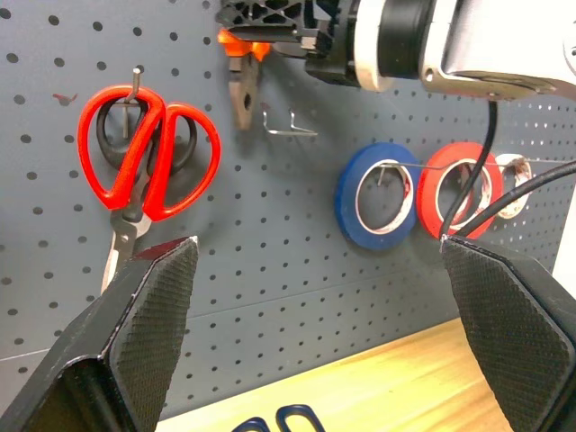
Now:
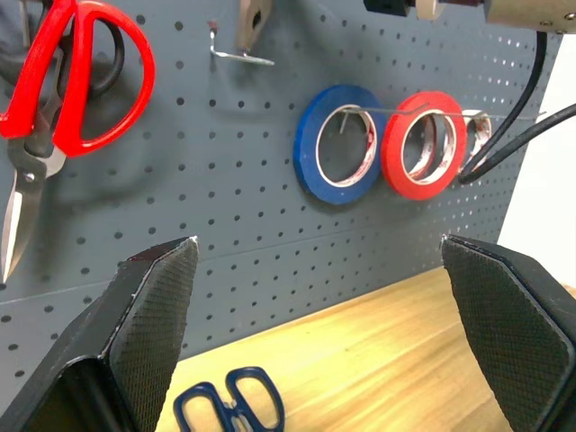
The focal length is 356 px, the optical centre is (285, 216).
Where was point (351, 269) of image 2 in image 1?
[393, 311]
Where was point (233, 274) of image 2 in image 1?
[282, 316]
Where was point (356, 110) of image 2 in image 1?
[392, 164]
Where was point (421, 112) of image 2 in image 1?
[454, 161]
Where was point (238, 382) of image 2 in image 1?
[287, 418]
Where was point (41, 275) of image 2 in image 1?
hidden
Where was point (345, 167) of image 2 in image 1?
[384, 216]
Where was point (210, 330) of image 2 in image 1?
[260, 368]
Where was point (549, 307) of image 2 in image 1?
on the gripper
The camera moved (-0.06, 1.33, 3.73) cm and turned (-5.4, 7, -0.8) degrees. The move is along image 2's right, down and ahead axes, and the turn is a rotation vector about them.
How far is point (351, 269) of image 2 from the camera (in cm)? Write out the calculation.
In image 1: (393, 311)
Lens distortion: small
Corrected for the turn = (393, 311) rotated by (5.4, -7, 0.8) degrees = (344, 275)
Disparity in x = 344 − 351 = -7 px, too small to triangulate
Estimated depth ≈ 45.1 cm
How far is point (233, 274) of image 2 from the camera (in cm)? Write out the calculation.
In image 1: (282, 316)
Lens distortion: small
Corrected for the turn = (282, 316) rotated by (5.4, -7, 0.8) degrees = (238, 281)
Disparity in y = 281 − 274 = 7 px, too small to triangulate
Estimated depth ≈ 35.3 cm
